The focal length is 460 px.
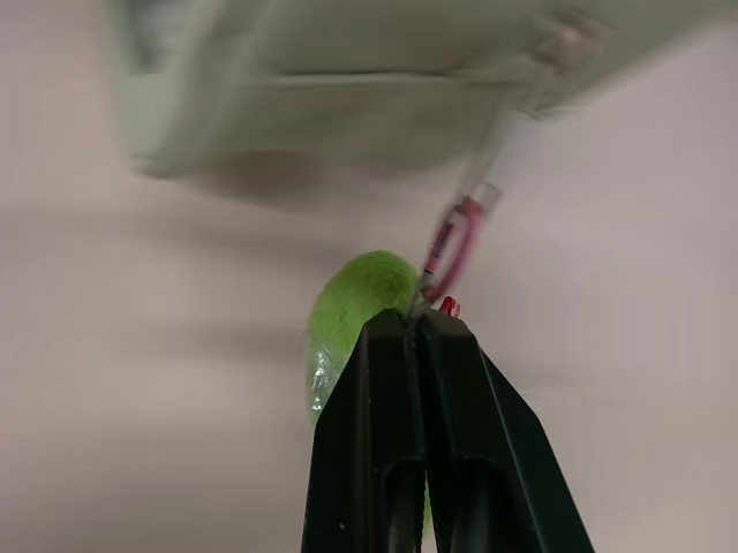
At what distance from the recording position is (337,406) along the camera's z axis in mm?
68

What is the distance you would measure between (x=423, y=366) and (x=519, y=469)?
0.072 feet

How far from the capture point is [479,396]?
66 millimetres

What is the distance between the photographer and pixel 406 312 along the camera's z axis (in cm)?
8.7

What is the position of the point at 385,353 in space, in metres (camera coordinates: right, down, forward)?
(0.003, 0.012, 0.073)

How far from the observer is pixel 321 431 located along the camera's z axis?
0.065m

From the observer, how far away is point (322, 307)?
0.421ft

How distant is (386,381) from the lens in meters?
0.068

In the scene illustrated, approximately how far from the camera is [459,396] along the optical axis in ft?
0.216

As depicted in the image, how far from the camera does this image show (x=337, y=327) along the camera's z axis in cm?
12.2

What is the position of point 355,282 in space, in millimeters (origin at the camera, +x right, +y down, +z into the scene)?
(-2, 2, 121)

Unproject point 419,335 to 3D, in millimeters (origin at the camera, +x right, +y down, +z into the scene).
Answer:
(10, 11, 81)

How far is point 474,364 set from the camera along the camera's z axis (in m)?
0.071
